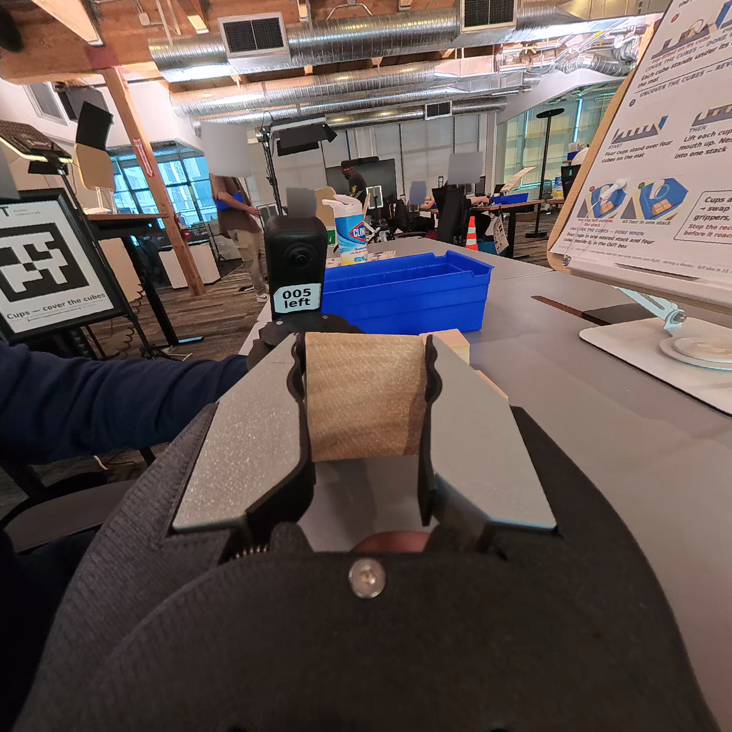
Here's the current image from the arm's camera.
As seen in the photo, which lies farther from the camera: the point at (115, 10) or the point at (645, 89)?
the point at (115, 10)
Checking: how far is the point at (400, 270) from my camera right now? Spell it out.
six hundred thirty-four millimetres
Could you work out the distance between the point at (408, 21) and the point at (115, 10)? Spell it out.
three thousand three hundred thirty-four millimetres
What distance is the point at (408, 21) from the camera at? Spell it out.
three thousand five hundred thirty-nine millimetres
